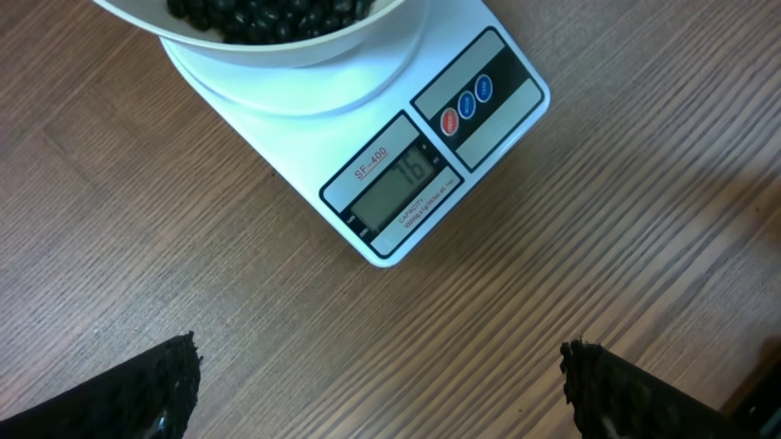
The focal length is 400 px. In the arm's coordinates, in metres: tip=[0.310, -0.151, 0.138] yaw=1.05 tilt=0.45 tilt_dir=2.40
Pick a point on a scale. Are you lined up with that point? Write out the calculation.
Scale: pixel (383, 127)
Going straight down, the gripper lands at: (364, 270)
Offset right in the image ≈ 0.009 m
Offset up in the image ≈ 0.083 m
Image right, in the arm's axes = (cos(yaw), sin(yaw)) = (cos(1.05), sin(1.05)) = (0.498, 0.867)
Image up, in the arm's axes = (-sin(yaw), cos(yaw)) = (-0.867, 0.498)
Move = offset right · image right + offset up · image up = 0.009 · (0.498, 0.867) + 0.083 · (-0.867, 0.498) = (-0.067, 0.049) m
Target = tip + move = (0.310, -0.151) + (-0.067, 0.049) = (0.243, -0.102) m
Length of the move = √((-0.067)² + 0.049²) = 0.083 m
Lined up (within 0.02 m)? 0.083 ≥ 0.02, so no
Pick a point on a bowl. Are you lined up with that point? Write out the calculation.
Bowl: pixel (305, 48)
Going straight down, the gripper lands at: (364, 270)
Offset right in the image ≈ -0.025 m
Offset up in the image ≈ 0.093 m
Image right, in the arm's axes = (cos(yaw), sin(yaw)) = (cos(1.05), sin(1.05)) = (0.498, 0.867)
Image up, in the arm's axes = (-sin(yaw), cos(yaw)) = (-0.867, 0.498)
Move = offset right · image right + offset up · image up = -0.025 · (0.498, 0.867) + 0.093 · (-0.867, 0.498) = (-0.093, 0.025) m
Target = tip + move = (0.310, -0.151) + (-0.093, 0.025) = (0.217, -0.126) m
Length of the move = √((-0.093)² + 0.025²) = 0.096 m
Lined up (within 0.02 m)? 0.096 ≥ 0.02, so no
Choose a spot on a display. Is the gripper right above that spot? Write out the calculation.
Display: pixel (410, 172)
Going straight down, the gripper lands at: (364, 270)
Offset right in the image ≈ 0.025 m
Offset up in the image ≈ 0.059 m
Image right, in the arm's axes = (cos(yaw), sin(yaw)) = (cos(1.05), sin(1.05)) = (0.498, 0.867)
Image up, in the arm's axes = (-sin(yaw), cos(yaw)) = (-0.867, 0.498)
Move = offset right · image right + offset up · image up = 0.025 · (0.498, 0.867) + 0.059 · (-0.867, 0.498) = (-0.039, 0.051) m
Target = tip + move = (0.310, -0.151) + (-0.039, 0.051) = (0.271, -0.100) m
Length of the move = √((-0.039)² + 0.051²) = 0.064 m
Lined up (within 0.02 m)? 0.064 ≥ 0.02, so no
